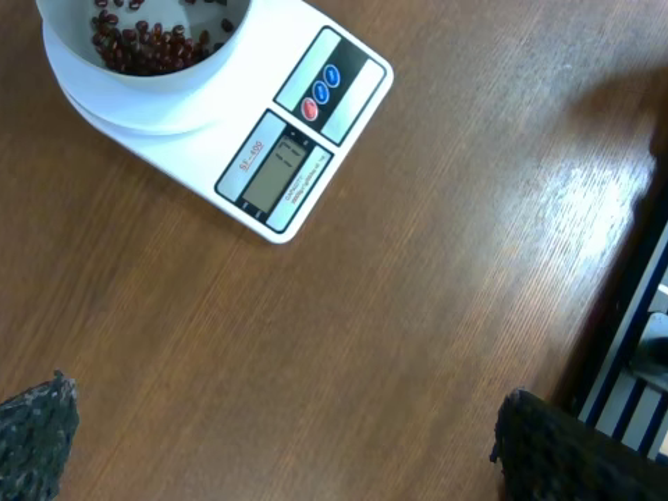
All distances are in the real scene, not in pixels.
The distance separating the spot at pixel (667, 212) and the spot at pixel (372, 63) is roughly 24.0 cm.
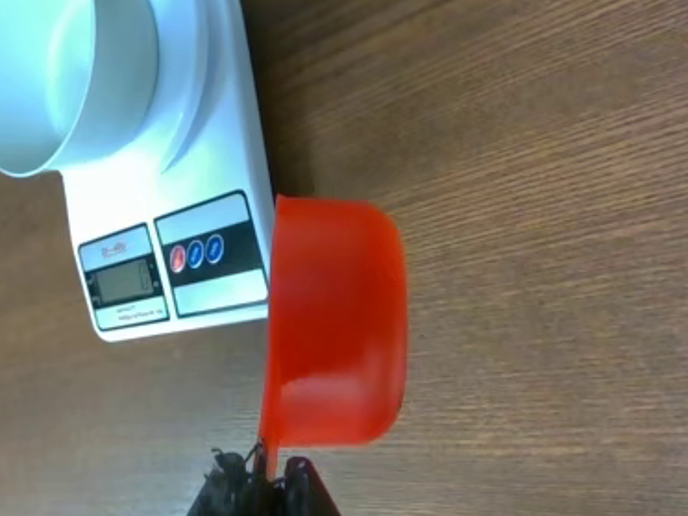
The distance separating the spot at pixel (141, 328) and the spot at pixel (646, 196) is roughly 25.8 cm.
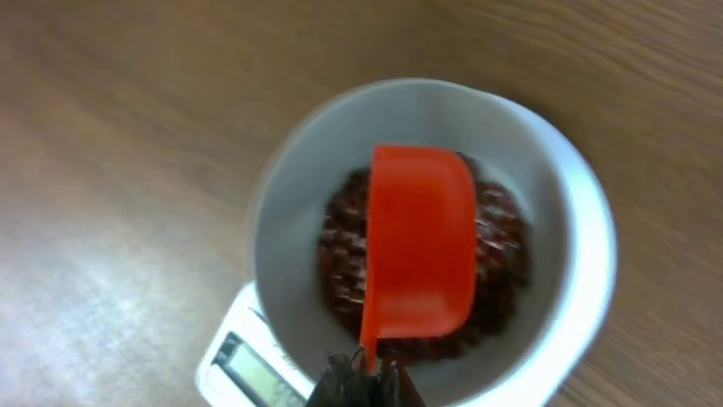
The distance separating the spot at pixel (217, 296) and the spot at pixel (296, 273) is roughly 11.6 cm.
